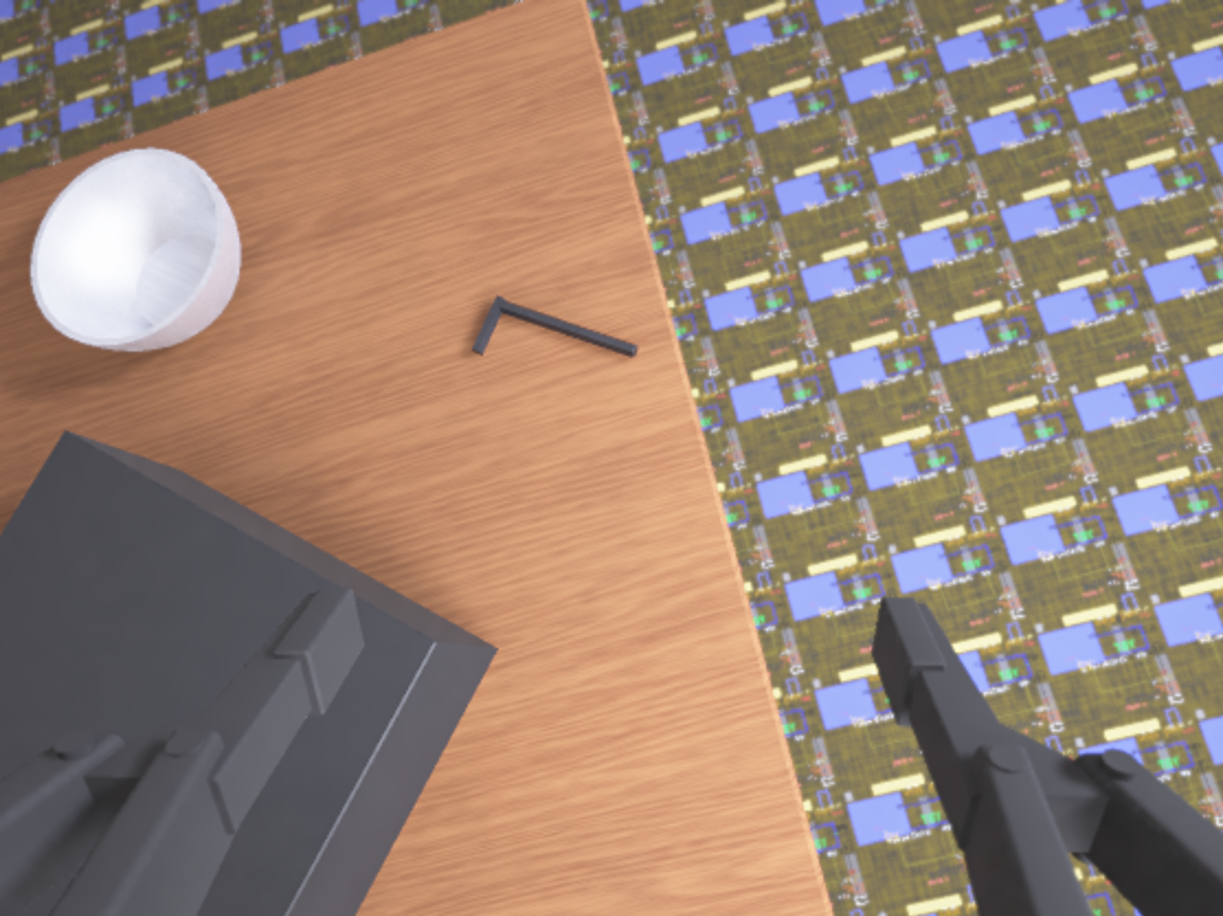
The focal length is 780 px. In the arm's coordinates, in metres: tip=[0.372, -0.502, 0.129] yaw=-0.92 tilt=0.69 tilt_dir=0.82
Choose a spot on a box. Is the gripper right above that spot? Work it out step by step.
Box: at (150, 649)
Spot straight below the gripper: (701, 651)
Offset right in the picture ≈ -0.187 m
Offset up in the picture ≈ -0.003 m
Picture right, in the arm's axes = (cos(yaw), sin(yaw)) = (cos(-0.92), sin(-0.92)) = (0.606, -0.796)
Picture up, in the arm's axes = (-sin(yaw), cos(yaw)) = (0.796, 0.606)
Move = offset right * picture right + offset up * picture up = -0.187 * (0.606, -0.796) + (-0.003) * (0.796, 0.606) = (-0.116, 0.147) m
Goal = tip + move = (0.372, -0.502) + (-0.116, 0.147) = (0.256, -0.355) m
Distance to move = sqrt((-0.116)^2 + 0.147^2) = 0.187 m
Lined up (within 0.02 m)? 0.187 >= 0.02, so no
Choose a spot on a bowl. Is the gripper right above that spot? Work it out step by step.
Bowl: at (137, 253)
Spot straight below the gripper: (701, 651)
Offset right in the picture ≈ -0.270 m
Offset up in the picture ≈ 0.185 m
Picture right, in the arm's axes = (cos(yaw), sin(yaw)) = (cos(-0.92), sin(-0.92)) = (0.606, -0.796)
Picture up, in the arm's axes = (-sin(yaw), cos(yaw)) = (0.796, 0.606)
Move = offset right * picture right + offset up * picture up = -0.270 * (0.606, -0.796) + 0.185 * (0.796, 0.606) = (-0.016, 0.327) m
Goal = tip + move = (0.372, -0.502) + (-0.016, 0.327) = (0.356, -0.175) m
Distance to move = sqrt((-0.016)^2 + 0.327^2) = 0.327 m
Lined up (within 0.02 m)? 0.327 >= 0.02, so no
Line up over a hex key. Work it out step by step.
Hex key: at (547, 324)
Spot straight below the gripper: (701, 651)
Offset right in the picture ≈ -0.067 m
Offset up in the picture ≈ 0.139 m
Picture right, in the arm's axes = (cos(yaw), sin(yaw)) = (cos(-0.92), sin(-0.92)) = (0.606, -0.796)
Picture up, in the arm's axes = (-sin(yaw), cos(yaw)) = (0.796, 0.606)
Move = offset right * picture right + offset up * picture up = -0.067 * (0.606, -0.796) + 0.139 * (0.796, 0.606) = (0.070, 0.138) m
Goal = tip + move = (0.372, -0.502) + (0.070, 0.138) = (0.442, -0.364) m
Distance to move = sqrt(0.070^2 + 0.138^2) = 0.155 m
Lined up before the move (within 0.02 m)? 0.155 >= 0.02, so no
